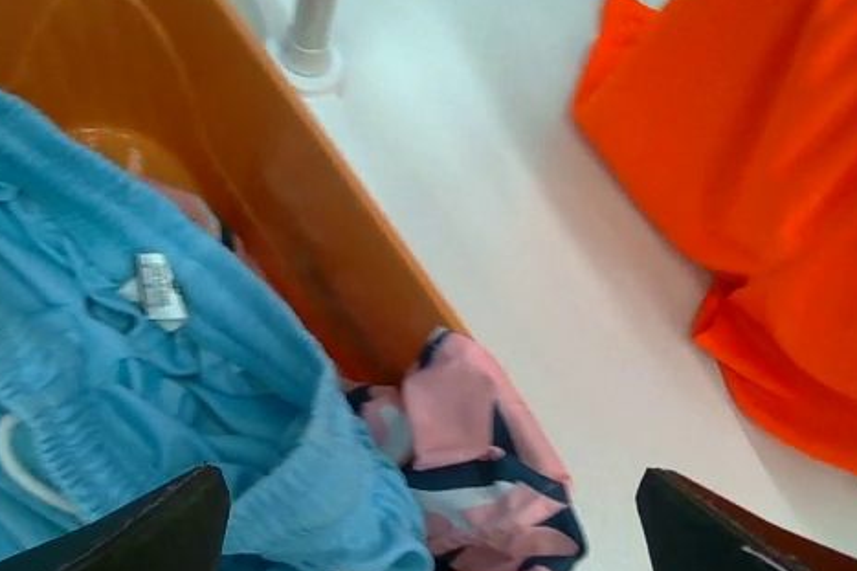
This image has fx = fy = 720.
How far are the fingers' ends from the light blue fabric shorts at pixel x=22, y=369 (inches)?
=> approx. 7.9in
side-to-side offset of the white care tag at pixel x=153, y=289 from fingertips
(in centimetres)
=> 13.4cm to the left
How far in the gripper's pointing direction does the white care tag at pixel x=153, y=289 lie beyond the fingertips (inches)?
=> approx. 6.6in
